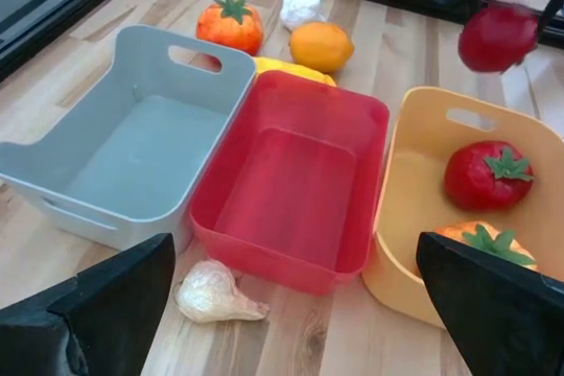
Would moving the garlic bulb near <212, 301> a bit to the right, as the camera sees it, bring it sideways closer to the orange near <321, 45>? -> Yes
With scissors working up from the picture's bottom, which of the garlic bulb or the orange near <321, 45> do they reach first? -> The garlic bulb
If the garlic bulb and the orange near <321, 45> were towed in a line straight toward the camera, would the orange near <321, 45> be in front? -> No
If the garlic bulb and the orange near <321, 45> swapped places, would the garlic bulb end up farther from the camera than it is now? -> Yes
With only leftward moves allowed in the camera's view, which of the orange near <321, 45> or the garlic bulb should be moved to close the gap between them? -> The orange
